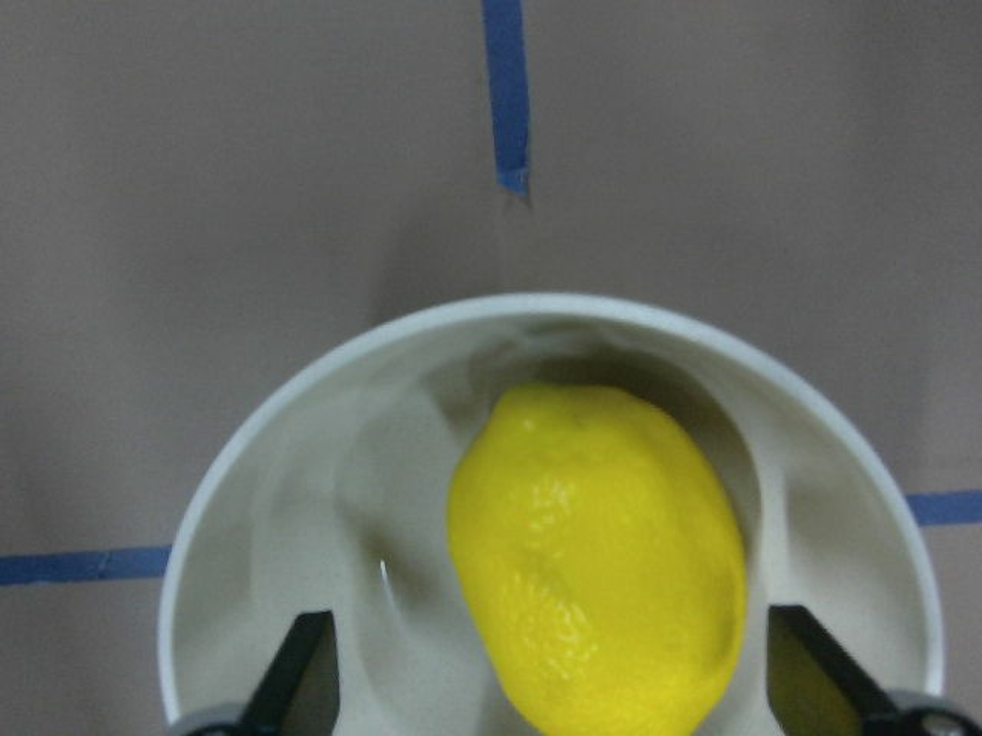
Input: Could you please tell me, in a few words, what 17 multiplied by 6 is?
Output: It is 102
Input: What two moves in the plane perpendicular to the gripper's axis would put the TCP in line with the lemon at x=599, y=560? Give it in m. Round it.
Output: right: 0.01, then up: 0.02
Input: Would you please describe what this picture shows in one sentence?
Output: A yellow, lemon-like object sits in a white, round dish on a grey surface marked with strips of blue tape, with dark gripper fingers at the bottom edge.
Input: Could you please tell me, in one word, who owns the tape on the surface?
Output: Unknown
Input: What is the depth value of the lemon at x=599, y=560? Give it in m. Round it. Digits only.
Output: 0.15
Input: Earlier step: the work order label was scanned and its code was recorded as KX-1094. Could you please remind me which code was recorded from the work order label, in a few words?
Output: KX-1094
